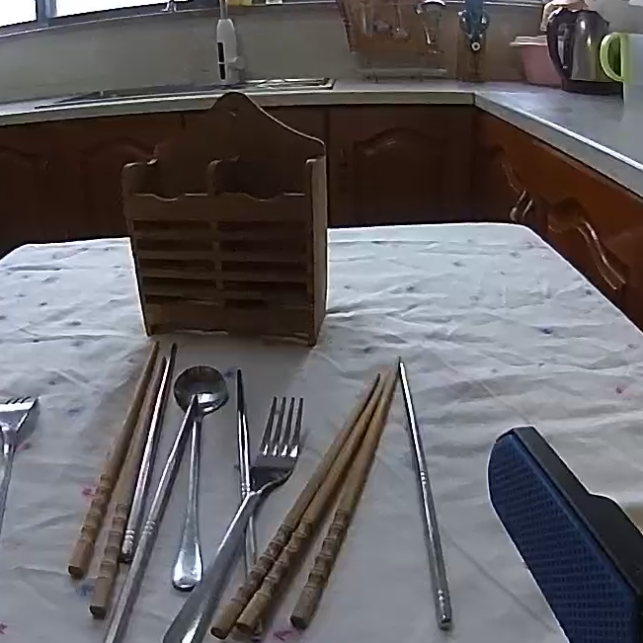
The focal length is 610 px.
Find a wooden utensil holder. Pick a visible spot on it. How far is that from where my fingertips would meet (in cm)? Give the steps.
Where the fingertips would meet: pixel (236, 420), depth ≈ 12.9 cm
Wooden utensil holder: pixel (227, 213), depth ≈ 44.4 cm
Ahead = object depth − fingertip depth = 44.4 − 12.9 = 31.5 cm
Right of the fingertips ≈ -0.4 cm
Down from the fingertips ≈ -6.5 cm
Distance = √(ahead² + right² + down²) = √(31.5² + (-0.4)² + (-6.5)²) = 32.2 cm
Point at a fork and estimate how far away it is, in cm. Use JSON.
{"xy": [281, 437], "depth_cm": 34.7}
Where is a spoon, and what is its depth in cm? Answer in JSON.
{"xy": [200, 387], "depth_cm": 39.6}
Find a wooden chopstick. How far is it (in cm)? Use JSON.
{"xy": [309, 597], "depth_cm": 23.0}
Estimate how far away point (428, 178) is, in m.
1.427
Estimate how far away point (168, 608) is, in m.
0.233
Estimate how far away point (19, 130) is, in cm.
155.2
